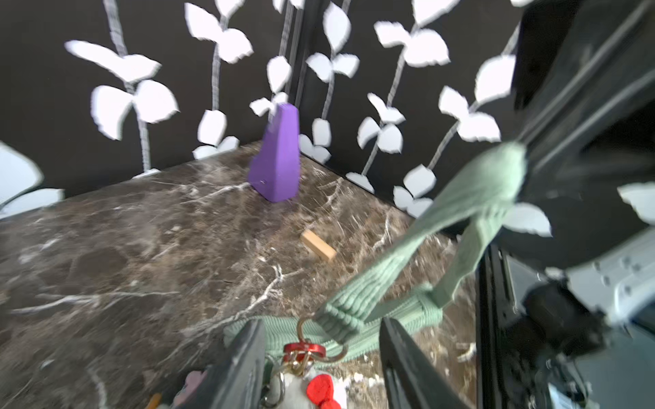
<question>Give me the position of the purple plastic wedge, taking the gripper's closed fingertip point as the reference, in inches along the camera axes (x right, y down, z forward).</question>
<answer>-4.2, -3.8, 16.5</answer>
